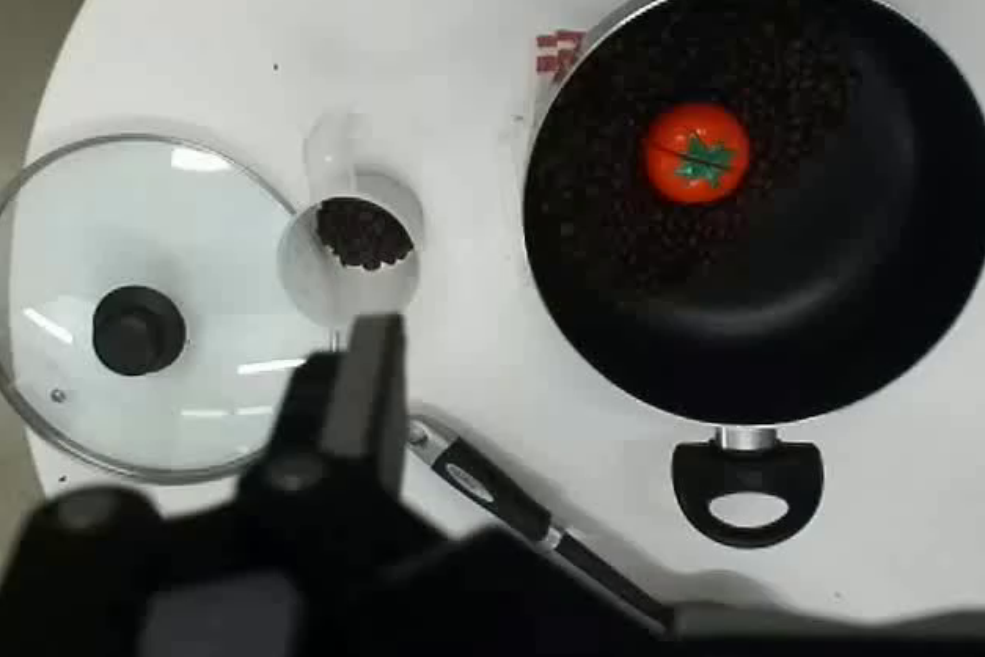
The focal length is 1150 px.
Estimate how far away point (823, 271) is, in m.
0.696
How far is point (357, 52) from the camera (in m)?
0.705
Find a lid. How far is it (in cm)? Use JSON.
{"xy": [140, 329], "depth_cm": 71.3}
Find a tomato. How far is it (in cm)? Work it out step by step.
Position in the image: (696, 156)
Opposite edges: (641, 154), (750, 154)
Apparent size = 750 - 641 = 109 px
Actual size ~ 6.4 cm
Depth = focal length * actual size / apparent size = 1150 * 6.4 / 109 = 67.5 cm
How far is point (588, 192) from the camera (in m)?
0.697
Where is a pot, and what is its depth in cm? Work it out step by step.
Position in the image: (820, 280)
Opposite edges: (573, 66), (962, 305)
Apparent size = sqrt((962 - 573)**2 + (305 - 66)**2) = 457 px
Actual size ~ 25.1 cm
Depth = focal length * actual size / apparent size = 1150 * 25.1 / 457 = 63.2 cm
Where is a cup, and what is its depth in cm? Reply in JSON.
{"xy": [333, 294], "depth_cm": 70.4}
